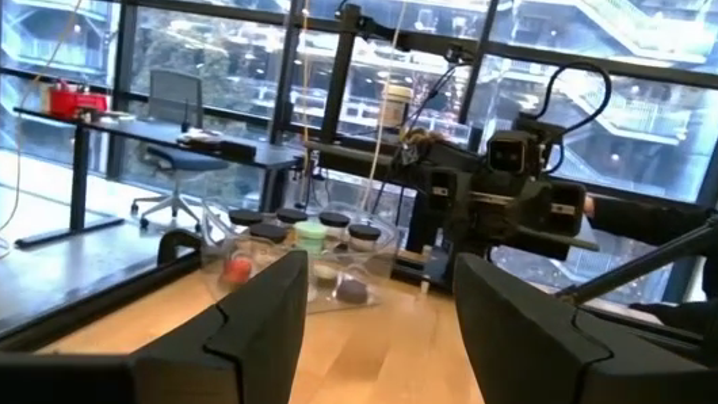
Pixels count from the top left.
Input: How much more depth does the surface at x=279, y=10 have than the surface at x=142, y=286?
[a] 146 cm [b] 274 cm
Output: b
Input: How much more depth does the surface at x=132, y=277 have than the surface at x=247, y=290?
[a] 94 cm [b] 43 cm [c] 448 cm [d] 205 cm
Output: b
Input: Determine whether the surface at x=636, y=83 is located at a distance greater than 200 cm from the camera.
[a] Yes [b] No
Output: a
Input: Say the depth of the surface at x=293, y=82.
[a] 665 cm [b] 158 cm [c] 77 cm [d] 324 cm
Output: d
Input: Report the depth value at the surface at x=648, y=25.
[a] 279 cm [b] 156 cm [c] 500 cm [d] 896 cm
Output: a
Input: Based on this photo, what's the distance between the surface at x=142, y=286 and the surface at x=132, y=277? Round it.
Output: 2 cm.
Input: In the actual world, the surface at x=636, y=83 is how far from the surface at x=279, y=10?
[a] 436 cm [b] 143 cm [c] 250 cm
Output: c
